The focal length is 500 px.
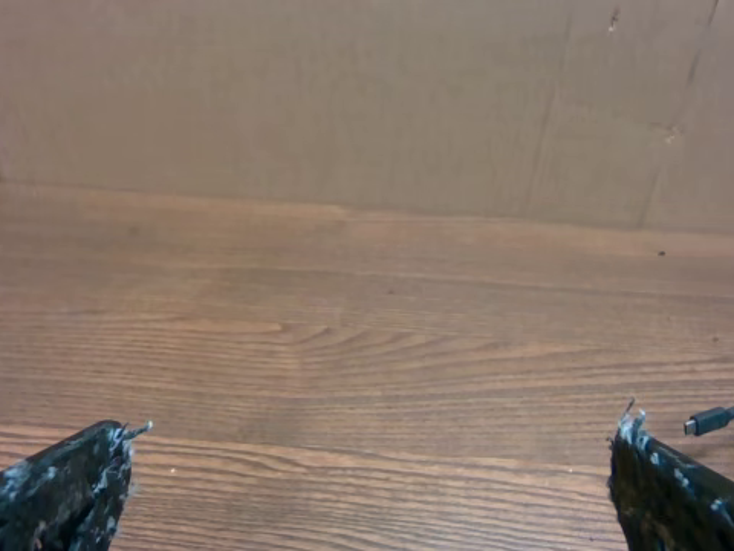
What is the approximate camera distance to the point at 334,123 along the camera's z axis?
0.577 m

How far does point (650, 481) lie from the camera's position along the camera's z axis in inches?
3.21

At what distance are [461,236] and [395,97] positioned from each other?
0.569 feet

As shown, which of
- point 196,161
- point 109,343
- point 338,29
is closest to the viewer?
point 109,343

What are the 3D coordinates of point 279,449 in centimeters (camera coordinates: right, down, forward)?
(-5.3, 10.4, 30.0)

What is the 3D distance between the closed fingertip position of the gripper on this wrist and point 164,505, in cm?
22.0

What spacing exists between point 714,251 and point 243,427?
0.549m

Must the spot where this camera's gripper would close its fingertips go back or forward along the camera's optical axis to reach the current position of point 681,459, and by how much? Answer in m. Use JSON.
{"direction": "back", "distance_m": 0.018}

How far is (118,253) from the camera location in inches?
19.70

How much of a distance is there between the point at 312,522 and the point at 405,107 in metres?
0.448

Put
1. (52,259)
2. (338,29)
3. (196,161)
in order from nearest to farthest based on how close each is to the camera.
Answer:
(52,259), (338,29), (196,161)

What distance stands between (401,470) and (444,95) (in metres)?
0.418

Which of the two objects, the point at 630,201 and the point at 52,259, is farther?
the point at 630,201

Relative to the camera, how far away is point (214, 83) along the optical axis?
0.564 meters

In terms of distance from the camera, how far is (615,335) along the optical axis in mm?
412

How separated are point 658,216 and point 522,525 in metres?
0.490

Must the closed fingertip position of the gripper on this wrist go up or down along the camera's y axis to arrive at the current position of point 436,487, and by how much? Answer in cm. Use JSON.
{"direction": "down", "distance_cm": 8.6}

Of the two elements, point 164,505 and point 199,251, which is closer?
point 164,505

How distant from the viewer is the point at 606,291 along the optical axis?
47.3 cm

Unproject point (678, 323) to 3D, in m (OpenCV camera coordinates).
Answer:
(0.276, 0.043, 0.431)

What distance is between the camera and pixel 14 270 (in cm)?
46.4

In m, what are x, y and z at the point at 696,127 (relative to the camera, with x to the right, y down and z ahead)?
(0.376, -0.168, 0.553)

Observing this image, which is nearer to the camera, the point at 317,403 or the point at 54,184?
the point at 317,403

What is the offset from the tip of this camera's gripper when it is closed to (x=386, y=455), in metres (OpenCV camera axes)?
(0.011, 0.074, 0.204)

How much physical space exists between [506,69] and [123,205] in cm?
47.0

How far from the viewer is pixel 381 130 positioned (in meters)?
0.579

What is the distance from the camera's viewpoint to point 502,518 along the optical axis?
26.6 cm
